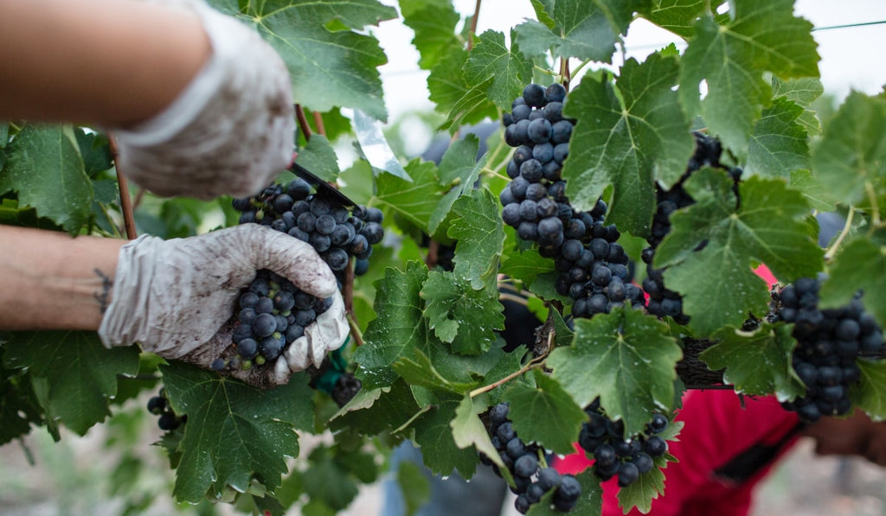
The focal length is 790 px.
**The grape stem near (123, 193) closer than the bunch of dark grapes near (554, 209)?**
no

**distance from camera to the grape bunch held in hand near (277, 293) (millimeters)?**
The grape bunch held in hand near (277, 293) sits about 616 mm away.

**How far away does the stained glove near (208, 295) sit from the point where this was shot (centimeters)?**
60.9 cm.

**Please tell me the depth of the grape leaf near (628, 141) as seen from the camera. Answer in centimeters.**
The camera is 54.8 cm from the grape leaf near (628, 141).

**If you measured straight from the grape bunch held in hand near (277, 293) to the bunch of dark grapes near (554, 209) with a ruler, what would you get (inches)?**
They're about 8.8 in apart.

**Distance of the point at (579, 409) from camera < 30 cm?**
no

